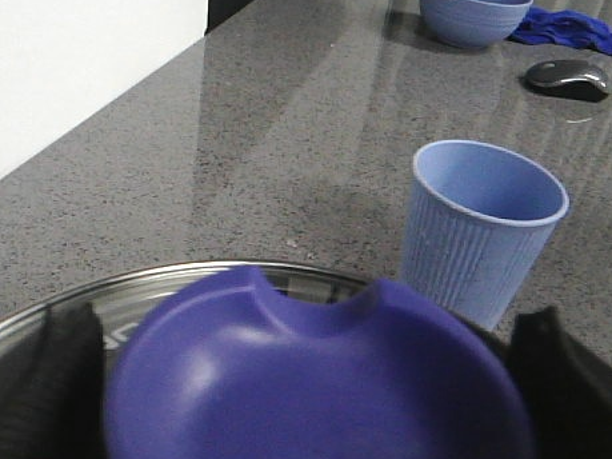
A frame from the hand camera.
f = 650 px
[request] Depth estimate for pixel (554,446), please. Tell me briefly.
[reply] About 86 mm.
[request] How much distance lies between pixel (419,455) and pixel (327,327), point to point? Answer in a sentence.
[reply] I'd say 22 mm.
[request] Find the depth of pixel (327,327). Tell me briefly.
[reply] Depth: 101 mm.
